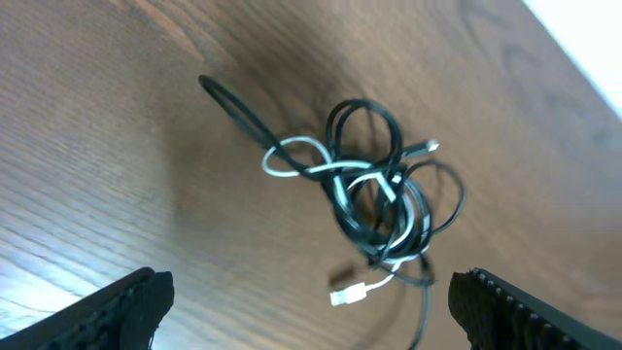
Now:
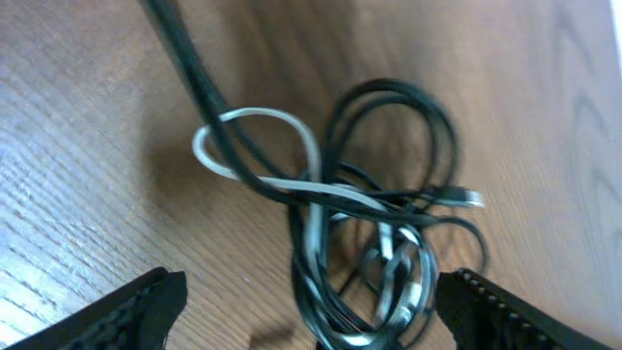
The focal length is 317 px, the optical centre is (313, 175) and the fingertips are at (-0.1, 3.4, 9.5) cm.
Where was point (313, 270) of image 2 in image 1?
[348, 214]
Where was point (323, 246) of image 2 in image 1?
[349, 200]
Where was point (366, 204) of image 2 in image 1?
[366, 168]
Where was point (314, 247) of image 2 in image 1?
[344, 202]
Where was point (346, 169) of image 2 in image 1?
[346, 155]
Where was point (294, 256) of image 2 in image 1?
[334, 209]
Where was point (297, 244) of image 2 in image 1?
[334, 202]
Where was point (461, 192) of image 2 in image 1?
[422, 144]
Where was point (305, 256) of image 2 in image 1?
[340, 207]
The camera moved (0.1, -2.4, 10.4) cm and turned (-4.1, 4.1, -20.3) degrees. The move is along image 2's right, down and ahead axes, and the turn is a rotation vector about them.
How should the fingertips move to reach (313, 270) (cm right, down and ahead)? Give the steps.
In image 1: (348, 214)
Lens distortion: small
Corrected for the turn = (348, 214) rotated by (4.1, -4.1, 20.3) degrees = (314, 197)
Shift in y = 197 - 270 = -73 px
Pixels from centre = 197 - 175 = 22 px
Depth = (focal length * move down - pixels from centre * move ahead) / shift = (317 * (-2.4) - 22 * 10.4) / (-73) = (-760.8 - 228.8) / (-73) = -989.6 / (-73) = 13.6 cm
Right of the camera = (x - centre x) * depth / focal length = (313 - 313) * 13.6 / 317 = 0.0 cm
Down from the camera = (y - centre y) * depth / focal length = (270 - 175) * 13.6 / 317 = 4.1 cm
Offset = (right, down, depth) - fingertips = (0.0, 4.1, 13.6) - (-0.1, 3.4, 9.5) = (0.1, 0.7, 4.1) cm
Is that point where the fingertips would close? no
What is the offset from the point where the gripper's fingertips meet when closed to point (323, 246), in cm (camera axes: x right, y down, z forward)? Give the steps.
In image 1: (349, 200)
Lens distortion: small
Corrected for the turn = (349, 200) rotated by (4.1, -4.1, 20.3) degrees = (320, 185)
Shift in y = 185 - 246 = -61 px
Pixels from centre = 185 - 175 = 10 px
Depth = (focal length * move down - pixels from centre * move ahead) / shift = (317 * (-2.4) - 10 * 10.4) / (-61) = (-760.8 - 104) / (-61) = -864.8 / (-61) = 14.2 cm
Right of the camera = (x - centre x) * depth / focal length = (323 - 313) * 14.2 / 317 = 0.4 cm
Down from the camera = (y - centre y) * depth / focal length = (246 - 175) * 14.2 / 317 = 3.2 cm
Offset = (right, down, depth) - fingertips = (0.4, 3.2, 14.2) - (-0.1, 3.4, 9.5) = (0.5, -0.2, 4.7) cm
Is that point where the fingertips would close? no
